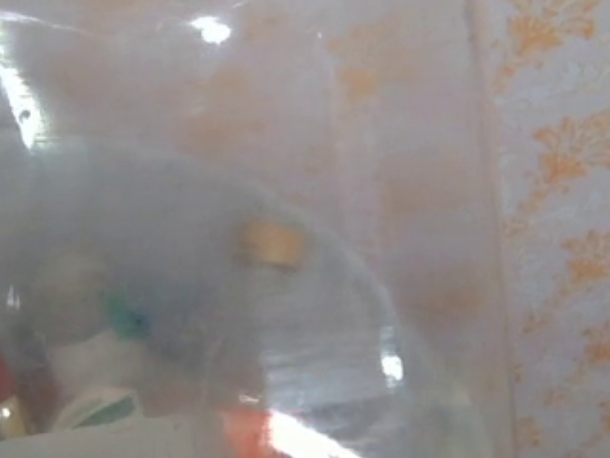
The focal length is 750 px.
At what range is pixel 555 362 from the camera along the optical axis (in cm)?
59.0

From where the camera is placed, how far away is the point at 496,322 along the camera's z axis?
1.814ft

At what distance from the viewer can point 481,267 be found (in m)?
0.511

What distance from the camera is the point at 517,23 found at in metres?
0.412

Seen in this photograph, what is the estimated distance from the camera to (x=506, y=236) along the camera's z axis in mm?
505

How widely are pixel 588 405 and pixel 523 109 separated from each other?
0.981 feet

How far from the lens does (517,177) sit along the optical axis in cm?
47.6

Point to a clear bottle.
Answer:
[151,173]

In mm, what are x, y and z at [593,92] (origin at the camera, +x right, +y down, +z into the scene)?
(162, -77, 445)

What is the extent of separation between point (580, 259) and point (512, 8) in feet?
0.645

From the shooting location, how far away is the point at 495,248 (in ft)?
1.664

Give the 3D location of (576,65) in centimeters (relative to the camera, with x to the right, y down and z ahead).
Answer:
(14.8, -9.0, 43.3)

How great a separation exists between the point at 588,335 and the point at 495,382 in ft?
0.247

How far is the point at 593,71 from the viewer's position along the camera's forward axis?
1.430ft

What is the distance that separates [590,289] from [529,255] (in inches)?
2.40
